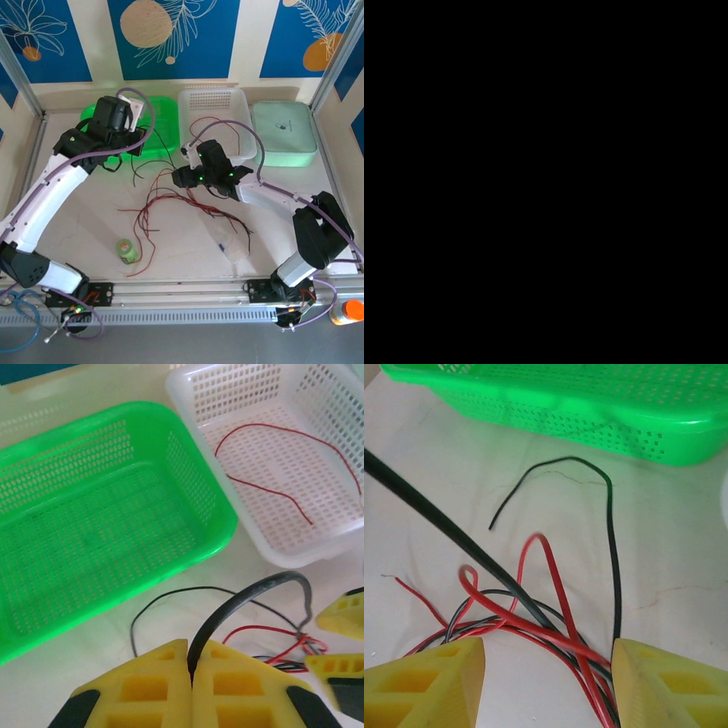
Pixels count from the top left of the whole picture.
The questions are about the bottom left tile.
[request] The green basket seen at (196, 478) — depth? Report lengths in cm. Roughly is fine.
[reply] That's 41 cm.
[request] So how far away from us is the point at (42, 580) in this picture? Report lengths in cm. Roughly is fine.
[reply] 43 cm.
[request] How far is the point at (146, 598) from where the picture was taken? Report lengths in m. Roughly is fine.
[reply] About 0.42 m.
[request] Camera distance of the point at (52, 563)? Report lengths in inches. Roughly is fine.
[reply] It's 17 in away.
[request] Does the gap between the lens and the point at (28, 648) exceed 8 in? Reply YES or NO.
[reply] YES.
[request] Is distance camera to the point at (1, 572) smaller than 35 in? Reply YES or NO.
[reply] YES.
